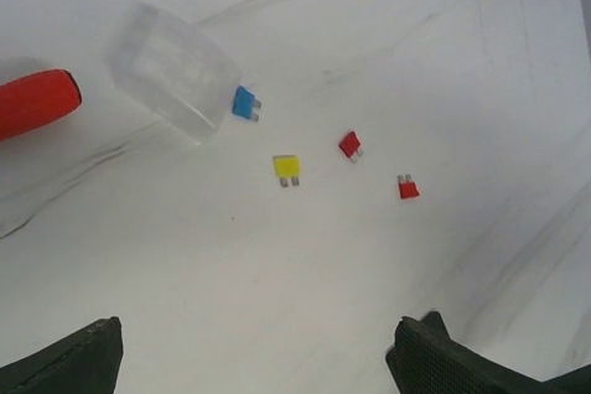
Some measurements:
If I wanted my jaws lined up with the red-handled screwdriver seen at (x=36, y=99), how far would I slide sideways in cm? Reply in plain English. Answer: I need to move sideways to line up with the red-handled screwdriver, and the move is 9.6 centimeters to the left.
How much further along its pointing direction must the tool tip go to reach the level of the red-handled screwdriver in cm? Reply in plain English. Answer: Looking down the gripper's axis, the fingertips are behind the red-handled screwdriver by 11.9 centimeters.
Give me the fingertip distance to the yellow fuse. [cm] Reply in plain English. Answer: The separation between the fingertips and the yellow fuse measures 19.9 centimeters.
